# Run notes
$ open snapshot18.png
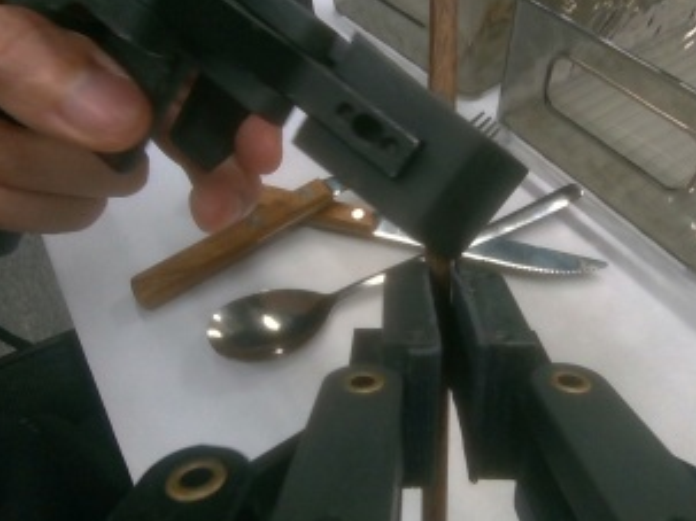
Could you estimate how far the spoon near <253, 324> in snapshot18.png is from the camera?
The estimated depth of the spoon near <253, 324> in snapshot18.png from the camera is 209 mm.

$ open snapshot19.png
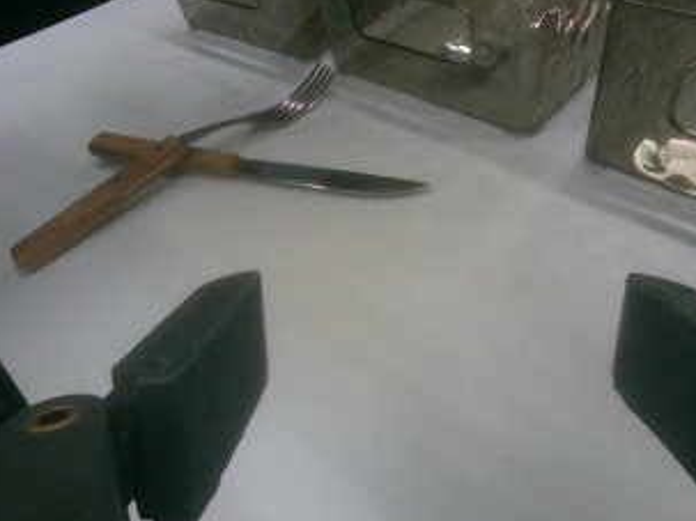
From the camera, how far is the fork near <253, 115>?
Seen from the camera, the fork near <253, 115> lies at a depth of 304 mm.

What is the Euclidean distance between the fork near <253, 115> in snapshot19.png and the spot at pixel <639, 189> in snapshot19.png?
The vector from the fork near <253, 115> in snapshot19.png to the spot at pixel <639, 189> in snapshot19.png has a length of 214 mm.

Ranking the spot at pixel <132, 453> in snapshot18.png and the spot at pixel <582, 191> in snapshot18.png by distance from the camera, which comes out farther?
Between the spot at pixel <582, 191> in snapshot18.png and the spot at pixel <132, 453> in snapshot18.png, the one that lies farther from the camera is the spot at pixel <582, 191> in snapshot18.png.

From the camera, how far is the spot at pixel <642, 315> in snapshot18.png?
The distance from the camera to the spot at pixel <642, 315> in snapshot18.png is 206 mm.

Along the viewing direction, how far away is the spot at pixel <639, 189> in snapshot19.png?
The estimated depth of the spot at pixel <639, 189> in snapshot19.png from the camera is 216 mm.

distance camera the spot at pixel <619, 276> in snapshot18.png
The distance from the camera to the spot at pixel <619, 276> in snapshot18.png is 219 mm.

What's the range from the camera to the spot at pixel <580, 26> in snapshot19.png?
The spot at pixel <580, 26> in snapshot19.png has a depth from the camera of 233 mm.

